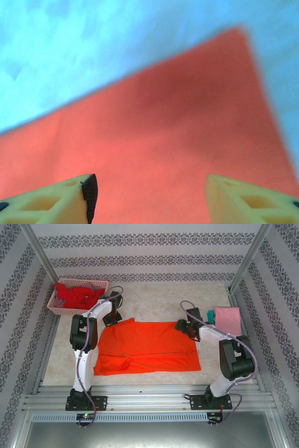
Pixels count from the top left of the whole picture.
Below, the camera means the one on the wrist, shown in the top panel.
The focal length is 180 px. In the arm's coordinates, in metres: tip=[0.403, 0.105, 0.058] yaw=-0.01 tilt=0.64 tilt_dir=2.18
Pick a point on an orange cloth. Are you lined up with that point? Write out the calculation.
Orange cloth: at (159, 135)
Going straight down, the gripper lands at: (176, 164)
Offset right in the image: about -0.013 m
Offset up in the image: about 0.021 m
Image right, in the arm's axes = (cos(yaw), sin(yaw)) = (cos(-0.01), sin(-0.01)) = (1.000, -0.010)
Image up, in the arm's axes = (-sin(yaw), cos(yaw)) = (0.010, 1.000)
Move = offset right * image right + offset up * image up = -0.013 * (1.000, -0.010) + 0.021 * (0.010, 1.000) = (-0.013, 0.021) m
Target = tip + move = (0.403, 0.105) + (-0.013, 0.021) = (0.390, 0.126) m
Distance to move = sqrt((-0.013)^2 + 0.021^2) = 0.025 m
Lined up (within 0.02 m)? 0.025 >= 0.02, so no
